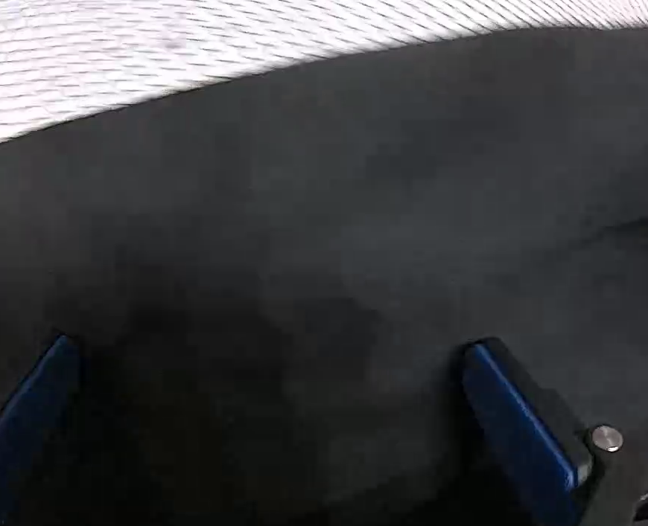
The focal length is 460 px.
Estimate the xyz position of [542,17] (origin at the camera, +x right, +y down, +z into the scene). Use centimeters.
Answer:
(12.8, -13.2, 21.0)

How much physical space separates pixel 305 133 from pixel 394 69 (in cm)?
4.9

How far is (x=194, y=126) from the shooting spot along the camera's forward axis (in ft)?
0.472

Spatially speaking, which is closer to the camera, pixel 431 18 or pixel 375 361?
pixel 375 361

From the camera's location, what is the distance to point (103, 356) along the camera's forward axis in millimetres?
114

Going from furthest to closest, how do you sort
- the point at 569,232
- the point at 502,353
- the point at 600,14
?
the point at 600,14 → the point at 569,232 → the point at 502,353

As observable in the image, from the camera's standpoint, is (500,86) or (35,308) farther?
(500,86)

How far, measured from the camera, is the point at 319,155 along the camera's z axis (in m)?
0.145

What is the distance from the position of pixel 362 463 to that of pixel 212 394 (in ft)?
0.142

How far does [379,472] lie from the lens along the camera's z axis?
0.112m

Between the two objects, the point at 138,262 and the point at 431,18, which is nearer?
the point at 138,262

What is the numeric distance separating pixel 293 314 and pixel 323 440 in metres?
0.035

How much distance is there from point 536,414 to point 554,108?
135 millimetres

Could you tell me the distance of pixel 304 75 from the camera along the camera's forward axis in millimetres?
158

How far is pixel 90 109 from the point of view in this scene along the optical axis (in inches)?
5.66

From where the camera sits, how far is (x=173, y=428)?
0.361 ft

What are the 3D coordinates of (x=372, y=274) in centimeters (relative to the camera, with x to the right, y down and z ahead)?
(1.4, 0.3, 13.3)

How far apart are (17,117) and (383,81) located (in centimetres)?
14.1

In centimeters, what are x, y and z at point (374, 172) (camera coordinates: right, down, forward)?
(1.6, -2.9, 14.5)

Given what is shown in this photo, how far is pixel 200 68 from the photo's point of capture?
0.520ft

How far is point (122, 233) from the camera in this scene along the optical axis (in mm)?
127

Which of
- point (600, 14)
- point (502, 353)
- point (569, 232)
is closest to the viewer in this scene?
point (502, 353)

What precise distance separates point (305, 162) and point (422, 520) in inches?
4.42
